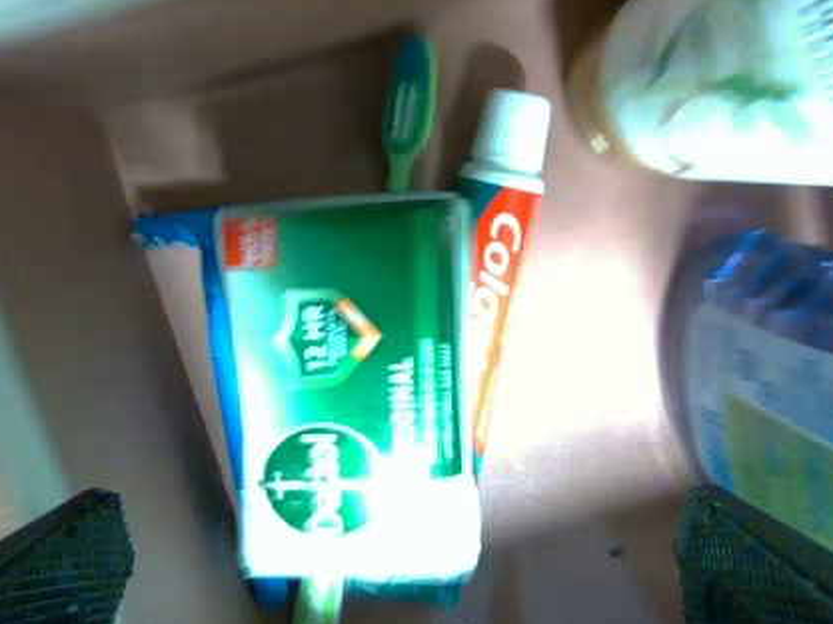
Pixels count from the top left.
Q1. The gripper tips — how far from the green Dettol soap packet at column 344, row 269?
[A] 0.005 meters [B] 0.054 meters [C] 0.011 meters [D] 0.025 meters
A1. [B] 0.054 meters

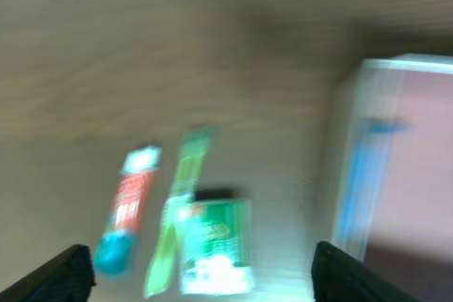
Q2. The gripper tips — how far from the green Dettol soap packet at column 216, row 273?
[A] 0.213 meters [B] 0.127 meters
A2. [A] 0.213 meters

